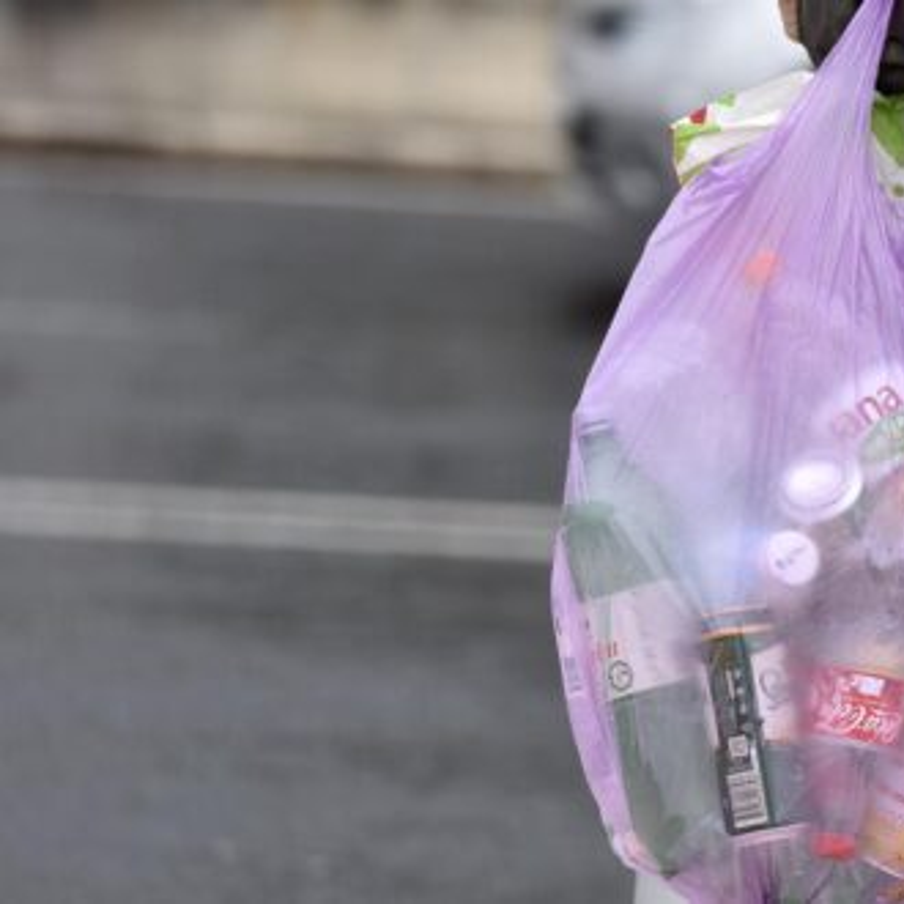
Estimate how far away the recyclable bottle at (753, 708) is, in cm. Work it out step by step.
Opposite edges: (733, 607), (761, 840)
Physical size: about 18.3 cm
Size in the image = sqrt((761 - 733)^2 + (840 - 607)^2) = 235 px
Focal length: about 5880 px
Depth = focal length * physical size / size in the image = 5880 * 18.3 / 235 = 457.9 cm
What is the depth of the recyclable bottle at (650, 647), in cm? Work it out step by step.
Opposite edges: (590, 424), (699, 864)
Physical size: about 35.7 cm
Size in the image = sqrt((699 - 590)^2 + (864 - 424)^2) = 453 px
Depth = focal length * physical size / size in the image = 5880 * 35.7 / 453 = 463.4 cm
